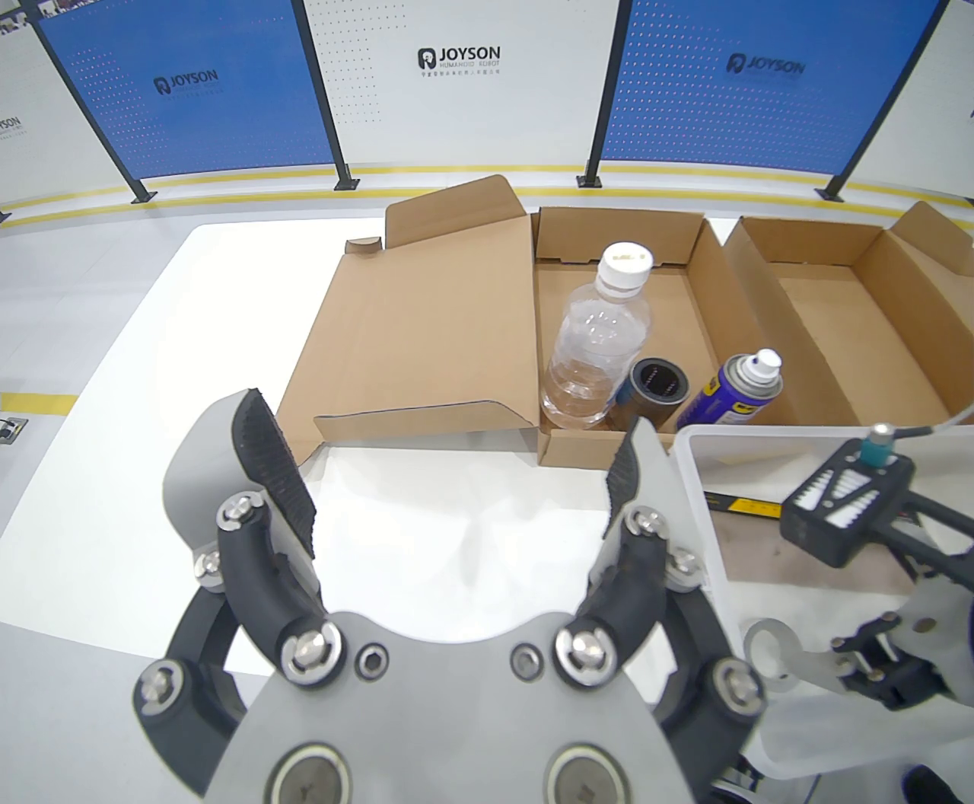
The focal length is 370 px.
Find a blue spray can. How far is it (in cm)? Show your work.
Position in the image: (736, 387)
Edge pixels: (713, 377), (754, 417)
Span in pixels = √((754 - 713)² + (417 - 377)²) = 57 px
True span ≈ 4.6 cm
Distance from the camera = focal length × true span / span in pixels = 370 × 4.6 / 57 = 29.9 cm
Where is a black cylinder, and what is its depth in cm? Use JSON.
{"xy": [656, 384], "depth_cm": 32.3}
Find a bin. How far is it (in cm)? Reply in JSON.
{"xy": [688, 457], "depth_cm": 24.4}
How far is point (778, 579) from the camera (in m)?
0.284
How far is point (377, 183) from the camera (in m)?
2.193
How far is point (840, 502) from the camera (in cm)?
17.2
